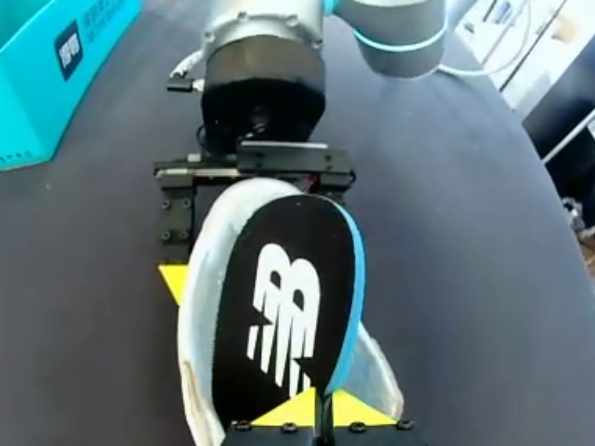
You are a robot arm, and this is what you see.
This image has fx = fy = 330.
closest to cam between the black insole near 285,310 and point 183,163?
the black insole near 285,310
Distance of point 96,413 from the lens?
172mm
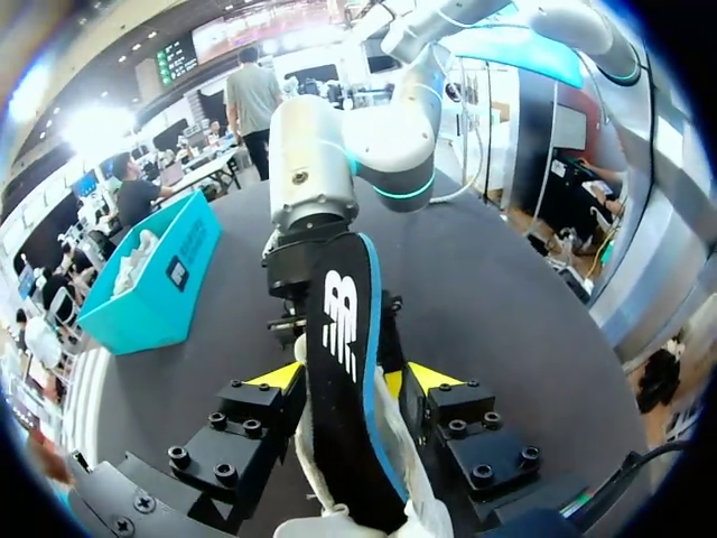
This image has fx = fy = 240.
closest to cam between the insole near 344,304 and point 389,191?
the insole near 344,304
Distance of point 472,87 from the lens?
2230mm
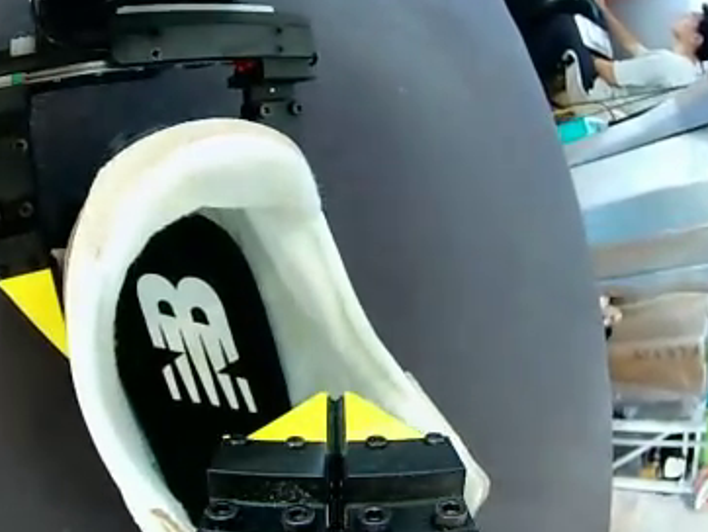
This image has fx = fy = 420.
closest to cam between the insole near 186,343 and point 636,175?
the insole near 186,343
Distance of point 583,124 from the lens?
974mm
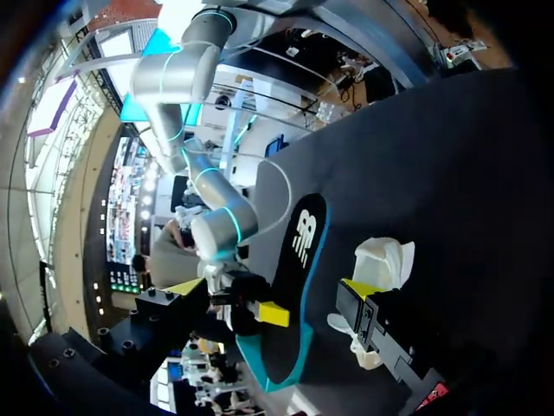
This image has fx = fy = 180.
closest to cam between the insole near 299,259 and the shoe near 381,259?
the insole
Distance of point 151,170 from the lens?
5273mm
